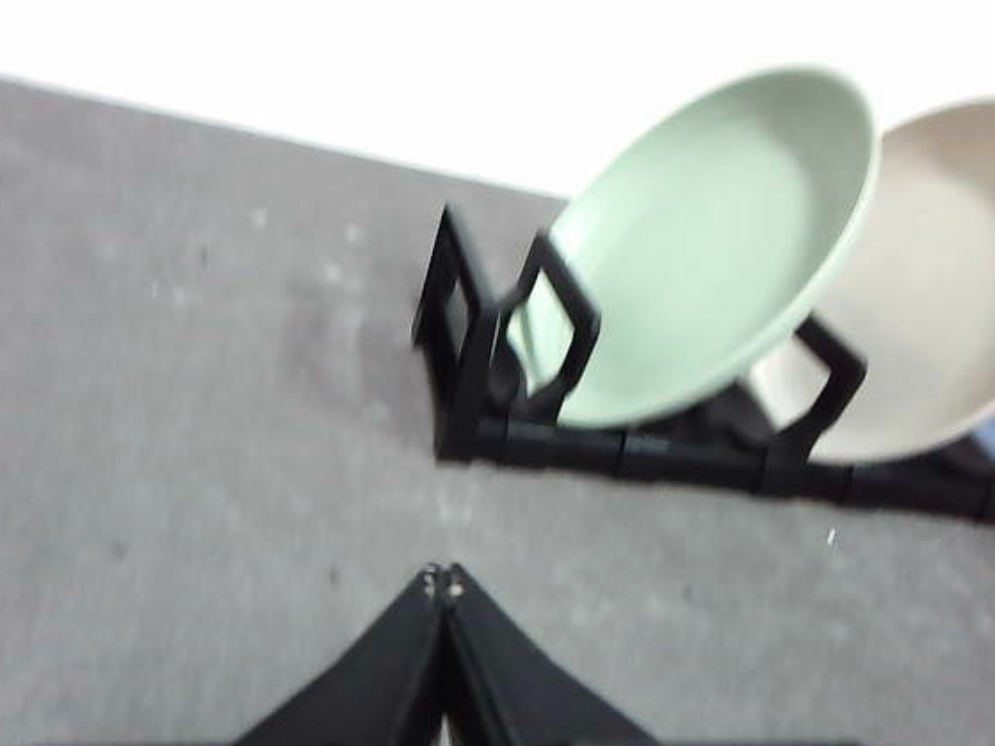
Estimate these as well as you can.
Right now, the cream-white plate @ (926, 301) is 38.3 centimeters from the gripper tips.
